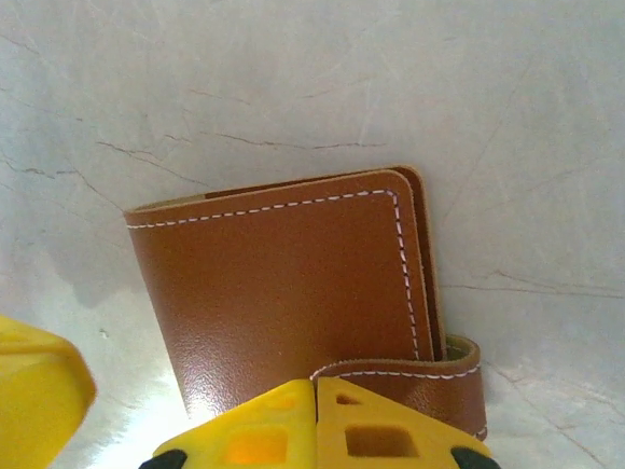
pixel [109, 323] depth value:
0.15 m
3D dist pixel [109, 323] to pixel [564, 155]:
0.15 m
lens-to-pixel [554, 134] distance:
0.08 m
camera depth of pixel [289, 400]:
0.08 m
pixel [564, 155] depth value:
0.08 m
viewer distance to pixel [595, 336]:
0.09 m
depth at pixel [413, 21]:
0.08 m
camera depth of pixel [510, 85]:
0.08 m
